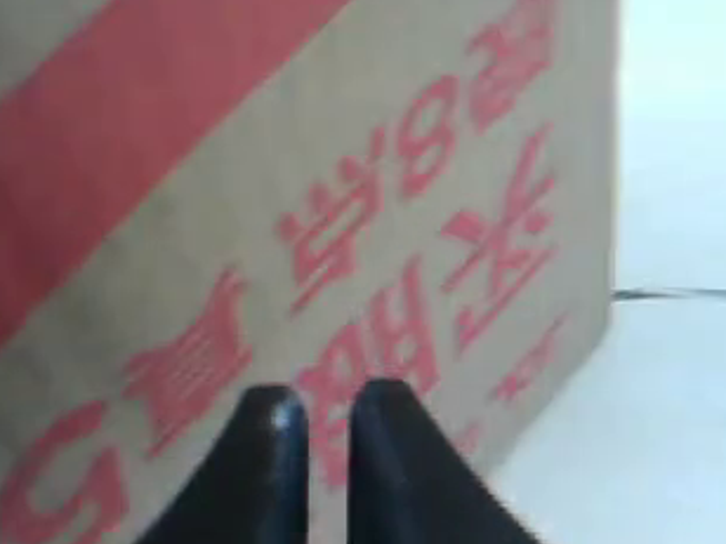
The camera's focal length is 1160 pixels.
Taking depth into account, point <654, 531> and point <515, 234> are 74 millimeters apart.
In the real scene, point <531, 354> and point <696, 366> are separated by 45 millimeters, point to point.
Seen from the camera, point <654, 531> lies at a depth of 233 millimeters.
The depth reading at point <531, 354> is 231 millimeters.
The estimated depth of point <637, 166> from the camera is 294 millimeters.
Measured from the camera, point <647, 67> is 315 millimeters away.
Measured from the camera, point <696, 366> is 255 millimeters away.
